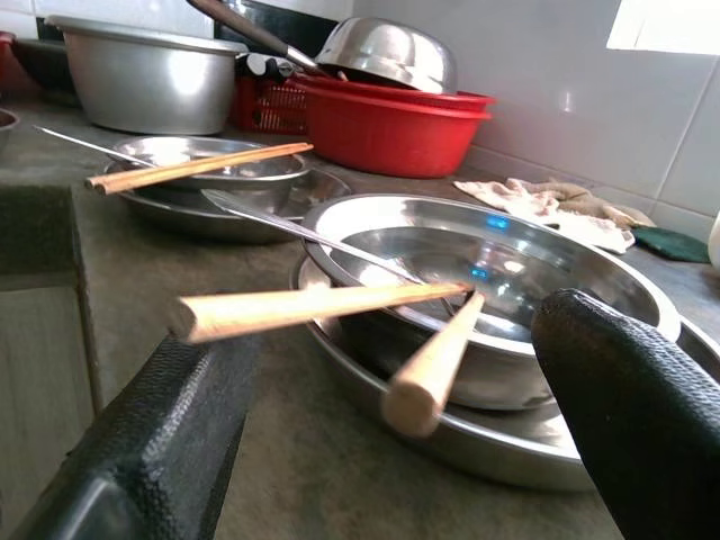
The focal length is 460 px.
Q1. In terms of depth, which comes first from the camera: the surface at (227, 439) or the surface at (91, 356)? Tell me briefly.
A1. The surface at (227, 439) is closest.

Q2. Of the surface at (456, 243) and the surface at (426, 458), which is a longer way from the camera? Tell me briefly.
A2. The surface at (456, 243) is further.

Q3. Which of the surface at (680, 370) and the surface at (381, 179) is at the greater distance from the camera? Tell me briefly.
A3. The surface at (381, 179) is further.

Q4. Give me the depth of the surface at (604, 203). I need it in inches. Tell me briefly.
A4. 22.1 in.

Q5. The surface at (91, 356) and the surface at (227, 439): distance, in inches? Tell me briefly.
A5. Straight line: 5.6 in.

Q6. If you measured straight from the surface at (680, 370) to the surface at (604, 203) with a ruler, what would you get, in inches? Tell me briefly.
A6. roughly 22.3 in

